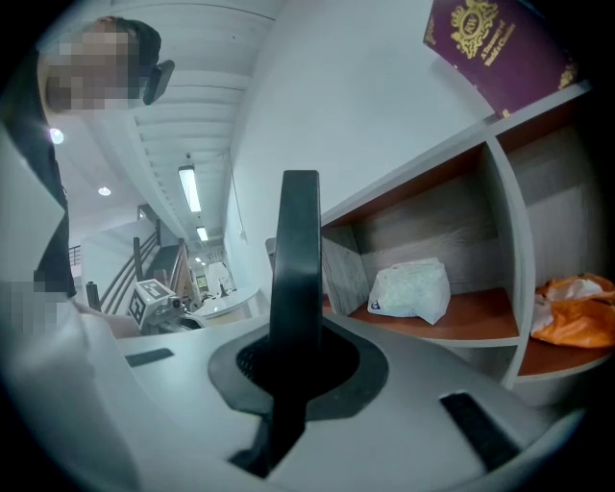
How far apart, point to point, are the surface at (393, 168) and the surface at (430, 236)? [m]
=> 0.156 m
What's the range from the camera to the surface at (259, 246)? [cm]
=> 111.8 cm
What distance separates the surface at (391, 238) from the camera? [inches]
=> 11.5 in
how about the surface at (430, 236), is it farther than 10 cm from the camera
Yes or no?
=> Yes
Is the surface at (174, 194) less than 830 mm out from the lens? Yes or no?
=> No
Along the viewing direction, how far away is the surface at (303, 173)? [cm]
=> 10.2 cm
